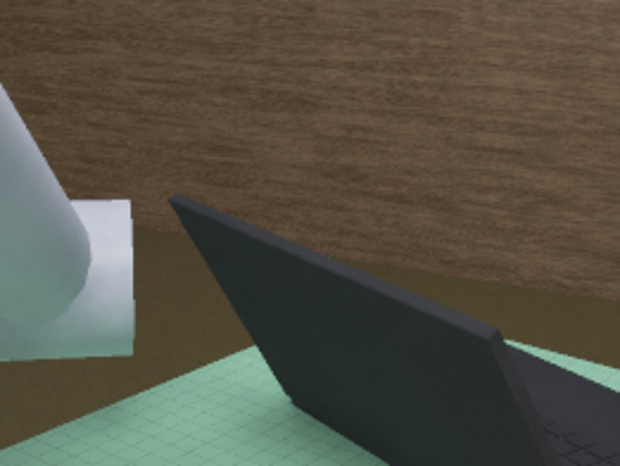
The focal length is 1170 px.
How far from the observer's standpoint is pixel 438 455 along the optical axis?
0.69 meters

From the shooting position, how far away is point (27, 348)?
750mm

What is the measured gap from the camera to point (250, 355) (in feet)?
3.18

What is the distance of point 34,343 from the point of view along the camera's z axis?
0.75 meters

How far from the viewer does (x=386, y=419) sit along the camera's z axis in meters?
0.72

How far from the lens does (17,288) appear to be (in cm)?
67.2

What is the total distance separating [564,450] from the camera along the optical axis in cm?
77.6

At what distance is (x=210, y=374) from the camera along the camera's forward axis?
929 millimetres

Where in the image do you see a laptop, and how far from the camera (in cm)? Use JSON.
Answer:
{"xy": [483, 422], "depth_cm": 60.3}
